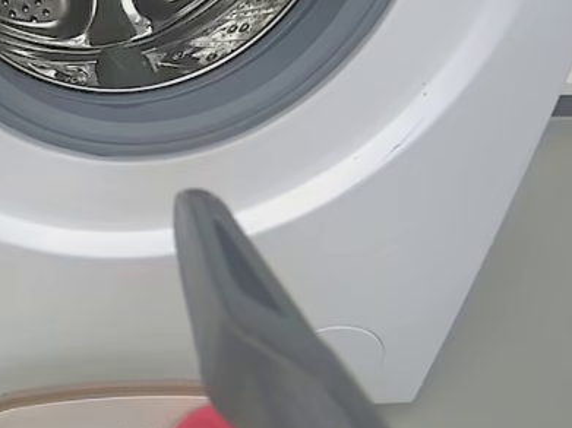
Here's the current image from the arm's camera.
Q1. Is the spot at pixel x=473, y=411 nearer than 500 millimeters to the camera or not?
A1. No.

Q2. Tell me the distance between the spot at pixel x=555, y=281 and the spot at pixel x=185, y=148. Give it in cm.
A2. Approximately 66.3 centimeters.

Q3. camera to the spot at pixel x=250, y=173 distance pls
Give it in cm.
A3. Approximately 55.7 centimeters.

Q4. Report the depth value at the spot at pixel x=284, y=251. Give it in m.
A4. Approximately 0.593 meters.

